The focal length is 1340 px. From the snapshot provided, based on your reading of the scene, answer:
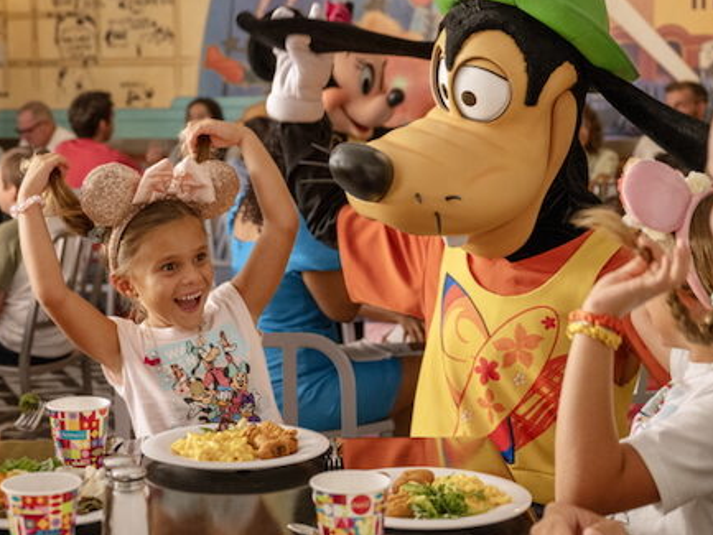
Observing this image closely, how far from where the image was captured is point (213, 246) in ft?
19.8

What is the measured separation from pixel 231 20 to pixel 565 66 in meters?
6.96

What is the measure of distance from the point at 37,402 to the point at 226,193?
0.74m

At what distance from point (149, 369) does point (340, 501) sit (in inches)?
40.4

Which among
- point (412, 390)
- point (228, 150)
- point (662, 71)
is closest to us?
point (412, 390)

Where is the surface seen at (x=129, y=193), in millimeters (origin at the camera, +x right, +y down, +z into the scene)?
(-423, -138, 2478)

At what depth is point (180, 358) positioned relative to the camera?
249 centimetres

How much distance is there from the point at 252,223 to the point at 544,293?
57.1 inches

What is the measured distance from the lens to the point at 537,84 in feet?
7.86

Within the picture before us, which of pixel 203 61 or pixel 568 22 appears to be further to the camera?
pixel 203 61

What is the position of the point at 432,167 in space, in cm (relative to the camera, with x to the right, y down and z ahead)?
(13, -17, 229)

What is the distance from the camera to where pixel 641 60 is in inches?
324

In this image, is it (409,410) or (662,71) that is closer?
(409,410)

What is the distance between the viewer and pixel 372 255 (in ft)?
9.06

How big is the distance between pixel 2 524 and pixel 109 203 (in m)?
0.90

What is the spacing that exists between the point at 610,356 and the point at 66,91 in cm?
851

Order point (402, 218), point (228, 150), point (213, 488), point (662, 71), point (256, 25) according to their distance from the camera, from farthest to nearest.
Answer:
point (662, 71) → point (228, 150) → point (256, 25) → point (402, 218) → point (213, 488)

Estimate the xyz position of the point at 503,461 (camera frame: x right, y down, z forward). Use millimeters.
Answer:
(230, 306, 2128)

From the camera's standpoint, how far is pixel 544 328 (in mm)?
2350

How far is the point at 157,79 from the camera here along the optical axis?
31.0 feet

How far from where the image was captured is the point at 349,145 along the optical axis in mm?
2259

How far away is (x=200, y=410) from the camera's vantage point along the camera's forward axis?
245 centimetres
